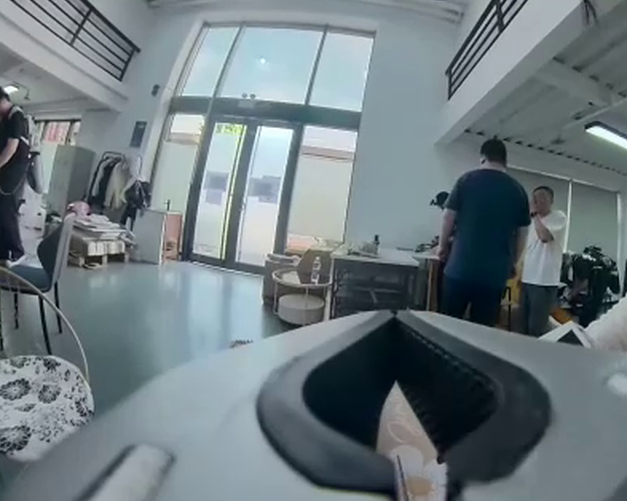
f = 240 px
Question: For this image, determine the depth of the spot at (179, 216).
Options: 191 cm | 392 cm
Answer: 392 cm

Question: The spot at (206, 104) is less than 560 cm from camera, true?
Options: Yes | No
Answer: Yes

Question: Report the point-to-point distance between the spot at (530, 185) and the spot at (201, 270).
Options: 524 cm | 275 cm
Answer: 524 cm

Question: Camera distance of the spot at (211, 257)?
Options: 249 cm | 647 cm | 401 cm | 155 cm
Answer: 401 cm

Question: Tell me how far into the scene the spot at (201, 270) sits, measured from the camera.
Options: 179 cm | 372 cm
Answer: 372 cm

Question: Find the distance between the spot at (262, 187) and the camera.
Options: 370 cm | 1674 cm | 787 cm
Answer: 370 cm

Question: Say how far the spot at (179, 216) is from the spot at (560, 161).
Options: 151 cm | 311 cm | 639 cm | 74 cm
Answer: 639 cm

